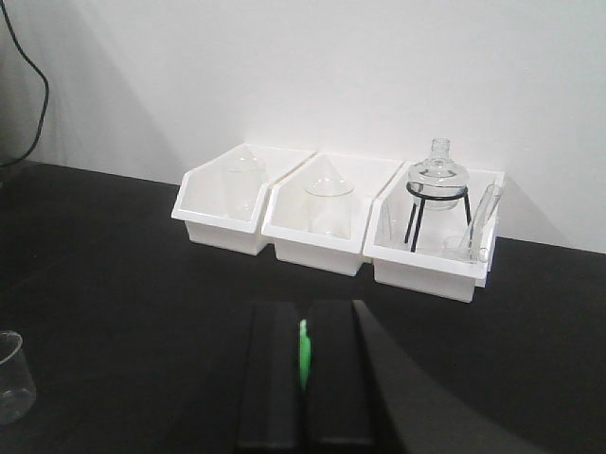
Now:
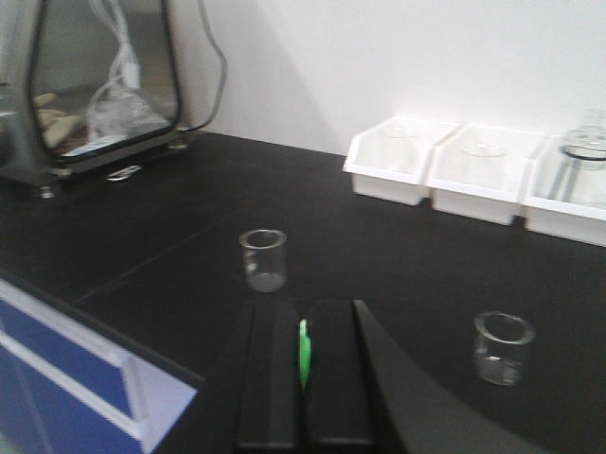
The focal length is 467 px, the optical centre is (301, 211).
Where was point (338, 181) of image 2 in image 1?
[172, 227]
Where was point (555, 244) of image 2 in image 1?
[403, 301]
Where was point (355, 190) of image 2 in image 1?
[191, 238]
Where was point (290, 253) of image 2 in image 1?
[70, 348]
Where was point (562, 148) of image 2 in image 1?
[408, 186]
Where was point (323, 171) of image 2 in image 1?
[159, 214]
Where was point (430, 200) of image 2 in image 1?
[273, 247]
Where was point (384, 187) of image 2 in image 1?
[220, 235]
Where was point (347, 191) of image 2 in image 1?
[181, 240]
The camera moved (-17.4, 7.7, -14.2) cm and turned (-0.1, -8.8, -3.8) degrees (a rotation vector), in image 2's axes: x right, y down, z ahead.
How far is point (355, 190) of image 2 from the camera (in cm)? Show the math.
Match in image 1: (191, 238)
Lens distortion: small
Corrected for the turn = (191, 238) rotated by (0.1, 8.8, 3.8) degrees = (263, 232)
Parallax in x = 263 - 355 = -92 px
Pixels from centre = 263 - 301 = -38 px
Depth = (focal length * move right - pixels from centre * move ahead) / parallax = (467 * (-17.4) - (-38) * (-14.2)) / (-92) = (-8125.8 - 539.6) / (-92) = -8665.4 / (-92) = 94.2 cm
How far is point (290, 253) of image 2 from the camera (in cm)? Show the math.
Match in image 1: (70, 348)
Lens distortion: small
Corrected for the turn = (70, 348) rotated by (0.1, 8.8, 3.8) degrees = (146, 326)
Parallax in x = 146 - 290 = -144 px
Pixels from centre = 146 - 301 = -155 px
Depth = (focal length * move right - pixels from centre * move ahead) / parallax = (467 * (-17.4) - (-155) * (-14.2)) / (-144) = (-8125.8 - 2201) / (-144) = -10326.8 / (-144) = 71.7 cm
